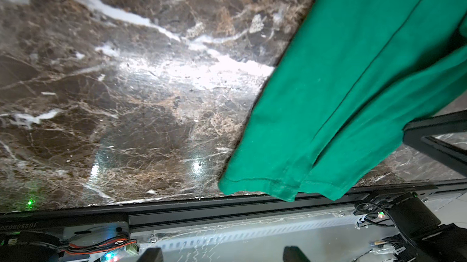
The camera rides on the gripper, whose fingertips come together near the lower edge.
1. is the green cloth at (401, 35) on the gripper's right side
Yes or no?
Yes.
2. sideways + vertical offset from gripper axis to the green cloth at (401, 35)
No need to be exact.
Right 14 cm; up 9 cm.
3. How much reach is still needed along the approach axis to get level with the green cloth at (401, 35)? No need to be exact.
Roughly 11 cm.
